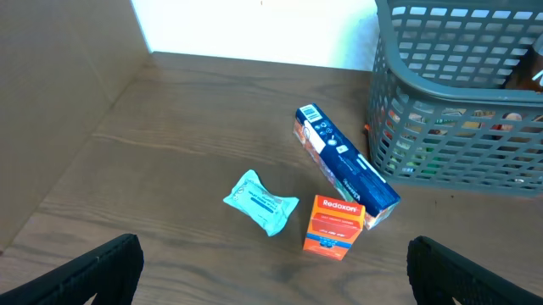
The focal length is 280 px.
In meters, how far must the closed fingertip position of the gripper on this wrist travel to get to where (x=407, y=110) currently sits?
0.353

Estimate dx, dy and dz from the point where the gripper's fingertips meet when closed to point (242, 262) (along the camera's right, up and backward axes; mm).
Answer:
(-53, -154, -375)

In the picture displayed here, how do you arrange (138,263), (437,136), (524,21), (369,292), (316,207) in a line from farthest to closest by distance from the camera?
(524,21) → (369,292) → (437,136) → (316,207) → (138,263)

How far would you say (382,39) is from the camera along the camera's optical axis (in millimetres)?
384

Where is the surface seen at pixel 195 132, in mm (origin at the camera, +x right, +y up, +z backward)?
(-183, 47, -646)

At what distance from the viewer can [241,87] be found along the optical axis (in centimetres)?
73.5

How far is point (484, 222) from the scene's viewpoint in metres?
0.503

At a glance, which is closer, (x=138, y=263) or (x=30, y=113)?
(x=138, y=263)

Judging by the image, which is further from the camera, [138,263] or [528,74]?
[528,74]

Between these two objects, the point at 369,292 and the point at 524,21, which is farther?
the point at 524,21

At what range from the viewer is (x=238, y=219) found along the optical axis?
51.6 centimetres

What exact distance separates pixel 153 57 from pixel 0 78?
42.5 centimetres

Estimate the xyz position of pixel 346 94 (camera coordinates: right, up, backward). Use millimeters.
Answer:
(189, 150, -713)

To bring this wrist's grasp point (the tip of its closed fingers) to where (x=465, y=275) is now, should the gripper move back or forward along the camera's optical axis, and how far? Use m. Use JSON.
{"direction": "back", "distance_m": 0.029}

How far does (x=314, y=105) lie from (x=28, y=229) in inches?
23.87

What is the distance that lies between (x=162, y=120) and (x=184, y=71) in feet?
0.621

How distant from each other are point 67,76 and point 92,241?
1.119 ft

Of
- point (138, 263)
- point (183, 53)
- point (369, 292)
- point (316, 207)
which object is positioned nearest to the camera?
point (138, 263)

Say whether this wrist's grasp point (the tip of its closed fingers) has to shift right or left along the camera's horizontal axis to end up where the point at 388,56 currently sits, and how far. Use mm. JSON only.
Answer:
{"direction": "right", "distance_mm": 150}

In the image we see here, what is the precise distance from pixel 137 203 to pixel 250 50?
503 millimetres

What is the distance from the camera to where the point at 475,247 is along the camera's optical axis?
47.6cm

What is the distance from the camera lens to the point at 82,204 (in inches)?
21.33

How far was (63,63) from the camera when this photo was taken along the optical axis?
0.550 meters

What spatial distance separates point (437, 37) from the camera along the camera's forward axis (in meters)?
0.534

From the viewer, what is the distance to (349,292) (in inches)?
17.32

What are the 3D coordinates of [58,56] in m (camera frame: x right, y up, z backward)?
(-0.425, 0.190, -0.538)

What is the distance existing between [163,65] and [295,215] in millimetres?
591
